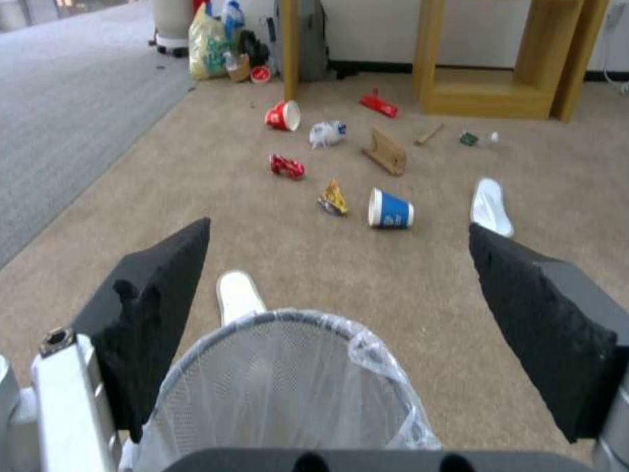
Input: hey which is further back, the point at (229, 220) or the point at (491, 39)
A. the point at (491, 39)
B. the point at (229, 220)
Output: A
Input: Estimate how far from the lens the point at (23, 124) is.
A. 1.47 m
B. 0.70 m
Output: A
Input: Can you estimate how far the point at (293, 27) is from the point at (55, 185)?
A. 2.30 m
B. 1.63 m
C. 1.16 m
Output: C
